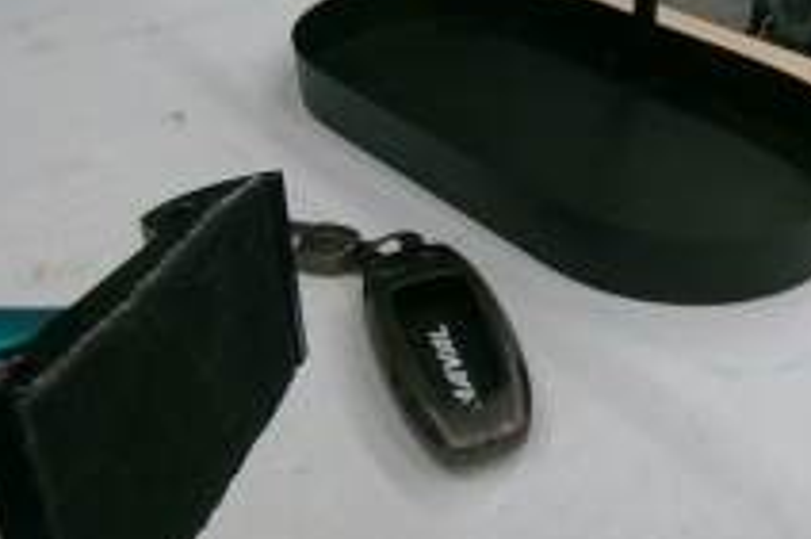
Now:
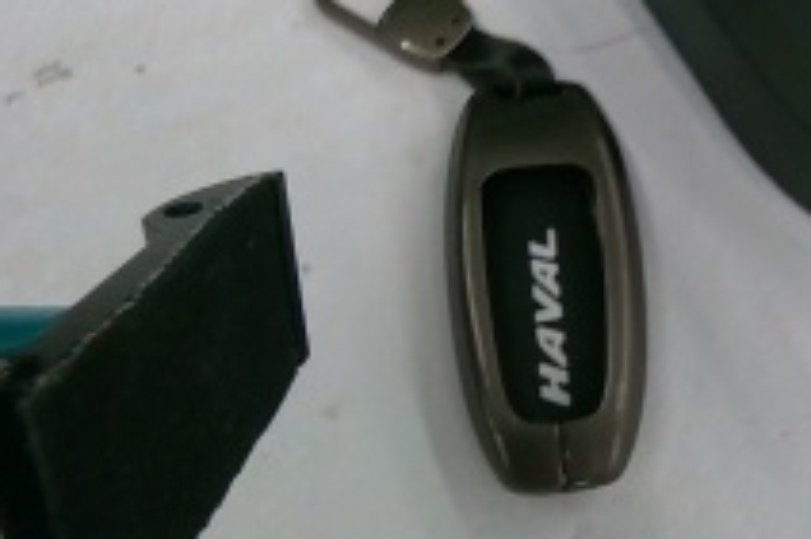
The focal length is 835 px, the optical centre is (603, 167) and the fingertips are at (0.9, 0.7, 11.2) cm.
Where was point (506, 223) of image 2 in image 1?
[411, 321]
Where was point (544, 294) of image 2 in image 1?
[446, 355]
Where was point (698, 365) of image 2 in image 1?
[565, 383]
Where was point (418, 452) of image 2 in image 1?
[374, 477]
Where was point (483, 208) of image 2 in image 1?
[394, 307]
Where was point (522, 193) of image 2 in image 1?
[417, 306]
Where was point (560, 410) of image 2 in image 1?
[477, 398]
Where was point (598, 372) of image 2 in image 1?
[496, 376]
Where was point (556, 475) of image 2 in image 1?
[481, 431]
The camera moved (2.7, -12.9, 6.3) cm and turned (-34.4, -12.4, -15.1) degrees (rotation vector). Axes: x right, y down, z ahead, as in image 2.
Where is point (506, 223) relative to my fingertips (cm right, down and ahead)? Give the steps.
Same point in image 1: (411, 321)
Lens distortion: small
Corrected for the turn = (411, 321) rotated by (34.4, 12.4, 15.1) degrees = (625, -233)
Shift in y = -233 - 223 = -456 px
Pixels from centre = -233 - 167 = -400 px
Depth = (focal length · move down - pixels from centre · move ahead) / shift = (835 · (-12.9) - (-400) · 6.3) / (-456) = (-10771.5 - (-2520)) / (-456) = -8251.5 / (-456) = 18.1 cm
Right of the camera = (x - centre x) · depth / focal length = (506 - 603) · 18.1 / 835 = -2.1 cm
Down from the camera = (y - centre y) · depth / focal length = (223 - 167) · 18.1 / 835 = 1.2 cm
From the fingertips = (right, down, depth) - fingertips = (-2.1, 1.2, 18.1) - (0.9, 0.7, 11.2) = (-3.0, 0.5, 6.9) cm
If I closed now, would that point be between the fingertips? no
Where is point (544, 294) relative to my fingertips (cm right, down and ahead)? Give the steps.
Same point in image 1: (446, 355)
Lens distortion: small
Corrected for the turn = (446, 355) rotated by (34.4, 12.4, 15.1) degrees = (653, -186)
Shift in y = -186 - 294 = -480 px
Pixels from centre = -186 - 167 = -353 px
Depth = (focal length · move down - pixels from centre · move ahead) / shift = (835 · (-12.9) - (-353) · 6.3) / (-480) = (-10771.5 - (-2223.9)) / (-480) = -8547.6 / (-480) = 17.8 cm
Right of the camera = (x - centre x) · depth / focal length = (544 - 603) · 17.8 / 835 = -1.3 cm
Down from the camera = (y - centre y) · depth / focal length = (294 - 167) · 17.8 / 835 = 2.7 cm
From the fingertips = (right, down, depth) - fingertips = (-1.3, 2.7, 17.8) - (0.9, 0.7, 11.2) = (-2.2, 2.0, 6.6) cm
If I closed now, would that point be between the fingertips? no
